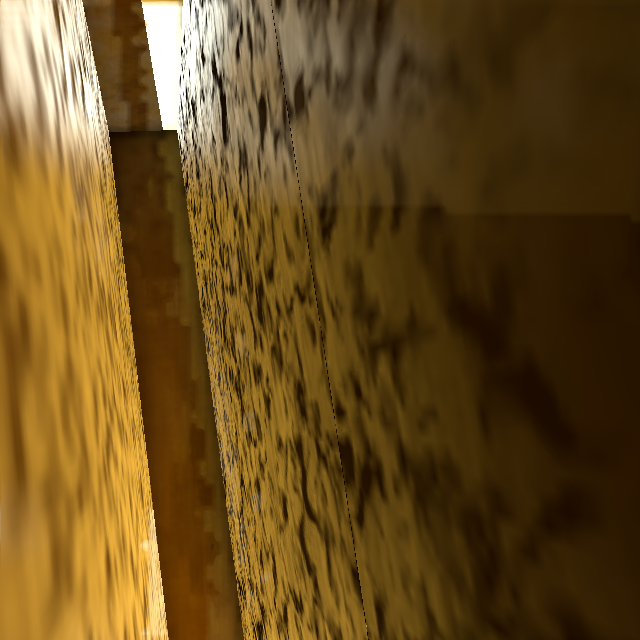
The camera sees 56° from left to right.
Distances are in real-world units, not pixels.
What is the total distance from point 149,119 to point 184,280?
0.896 ft

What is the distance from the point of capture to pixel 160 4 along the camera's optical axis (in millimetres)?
723

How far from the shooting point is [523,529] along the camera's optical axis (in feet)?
0.47

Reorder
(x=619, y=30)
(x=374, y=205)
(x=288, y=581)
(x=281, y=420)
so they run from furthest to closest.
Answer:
(x=288, y=581) > (x=281, y=420) > (x=374, y=205) > (x=619, y=30)

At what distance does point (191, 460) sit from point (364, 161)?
0.85 meters

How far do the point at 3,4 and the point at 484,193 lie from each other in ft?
0.58

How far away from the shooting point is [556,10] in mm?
111

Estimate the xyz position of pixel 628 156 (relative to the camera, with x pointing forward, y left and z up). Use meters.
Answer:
(0.099, -0.051, 0.027)

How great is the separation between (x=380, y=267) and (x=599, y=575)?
0.12m

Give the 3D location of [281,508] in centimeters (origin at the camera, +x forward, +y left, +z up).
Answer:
(46.8, 3.0, -14.7)

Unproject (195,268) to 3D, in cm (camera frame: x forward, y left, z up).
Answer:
(102.3, 21.2, 8.8)

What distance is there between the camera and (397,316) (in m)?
0.20

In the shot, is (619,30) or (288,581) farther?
(288,581)

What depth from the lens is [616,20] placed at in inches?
3.85

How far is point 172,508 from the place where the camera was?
0.96 meters

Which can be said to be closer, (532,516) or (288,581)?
(532,516)

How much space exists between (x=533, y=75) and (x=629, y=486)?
80mm

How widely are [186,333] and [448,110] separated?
89.7cm

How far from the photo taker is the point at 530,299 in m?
0.13

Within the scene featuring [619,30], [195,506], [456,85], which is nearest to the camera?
[619,30]

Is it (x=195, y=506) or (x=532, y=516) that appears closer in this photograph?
(x=532, y=516)

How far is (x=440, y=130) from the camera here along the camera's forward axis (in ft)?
0.52

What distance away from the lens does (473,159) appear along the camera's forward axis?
144mm
